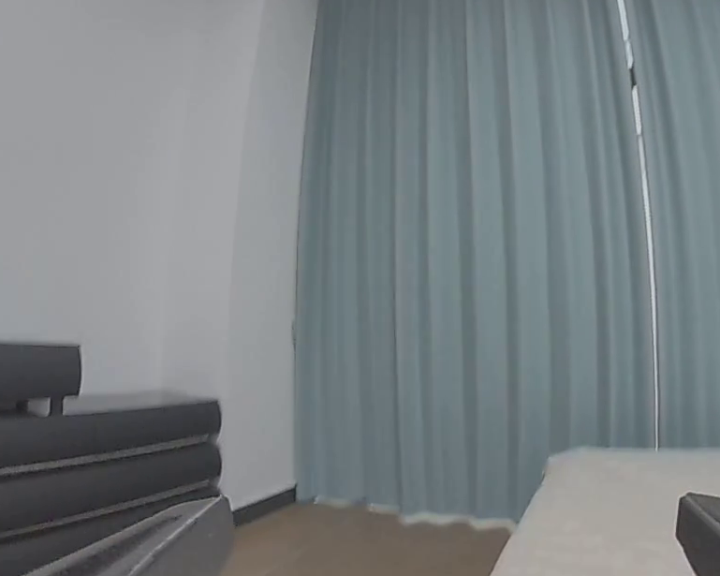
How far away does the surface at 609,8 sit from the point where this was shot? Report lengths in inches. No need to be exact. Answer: Maybe 72 inches.
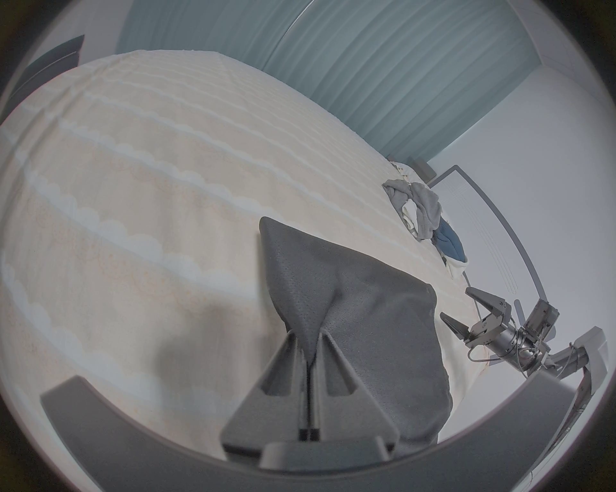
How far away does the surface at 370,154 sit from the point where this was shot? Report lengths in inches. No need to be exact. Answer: Maybe 30 inches.
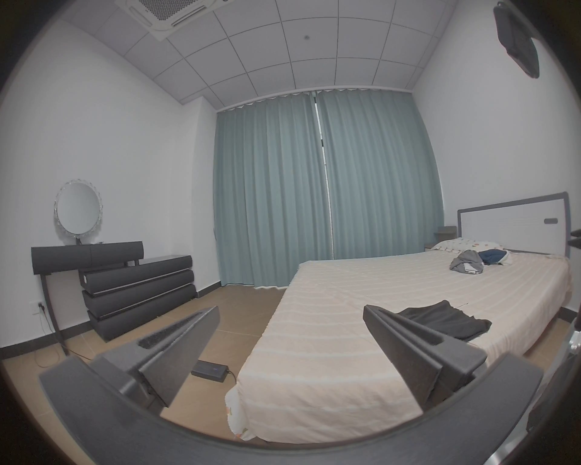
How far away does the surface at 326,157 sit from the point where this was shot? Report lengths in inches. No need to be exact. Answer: Maybe 74 inches.
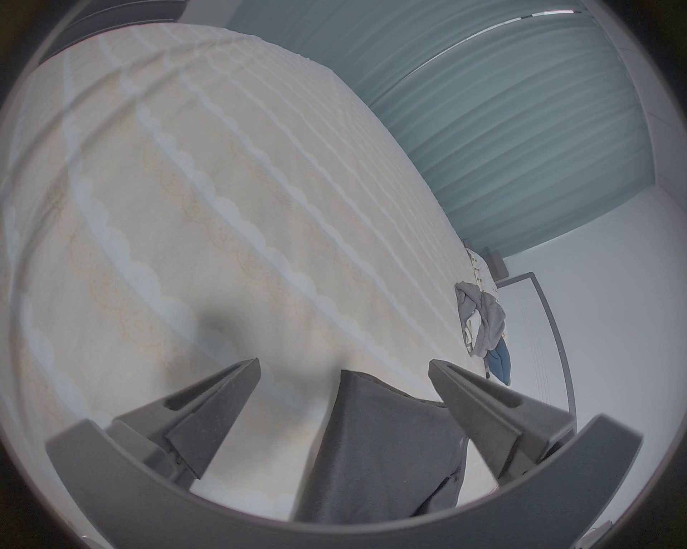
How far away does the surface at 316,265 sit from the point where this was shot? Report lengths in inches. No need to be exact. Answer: Maybe 7 inches.
